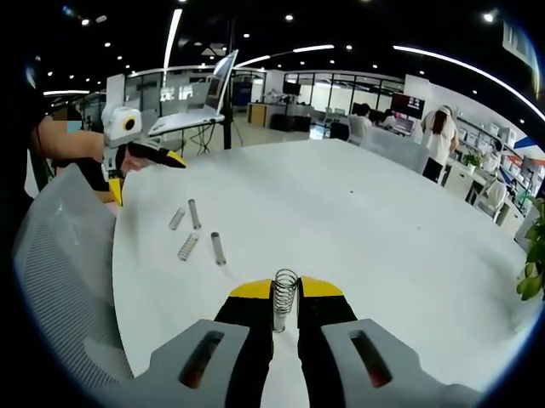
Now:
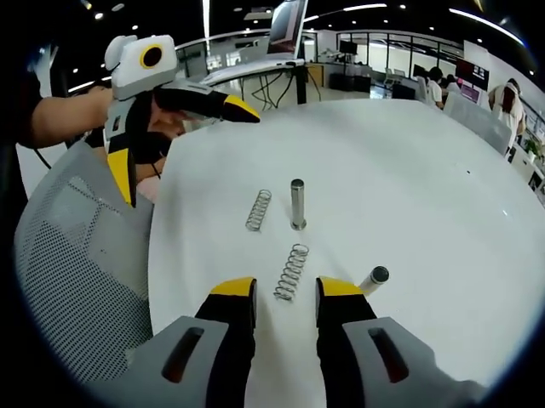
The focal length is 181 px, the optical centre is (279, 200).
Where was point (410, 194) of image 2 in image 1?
[277, 210]
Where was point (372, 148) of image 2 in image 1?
[262, 183]
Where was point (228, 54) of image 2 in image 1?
[181, 88]
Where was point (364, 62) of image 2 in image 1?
[306, 102]
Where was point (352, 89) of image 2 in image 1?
[292, 129]
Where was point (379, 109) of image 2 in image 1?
[289, 151]
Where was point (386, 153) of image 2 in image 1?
[272, 186]
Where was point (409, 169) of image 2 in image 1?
[286, 195]
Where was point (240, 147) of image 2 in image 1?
[173, 183]
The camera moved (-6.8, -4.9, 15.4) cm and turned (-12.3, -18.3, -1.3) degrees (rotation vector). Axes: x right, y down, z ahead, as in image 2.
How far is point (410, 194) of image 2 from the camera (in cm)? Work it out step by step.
Same point in image 1: (277, 210)
Lens distortion: too large to triangulate
Estimated depth ≈ 20.8 cm
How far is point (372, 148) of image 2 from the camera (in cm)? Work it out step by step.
Same point in image 1: (262, 183)
Lens distortion: too large to triangulate
Estimated depth ≈ 30.1 cm
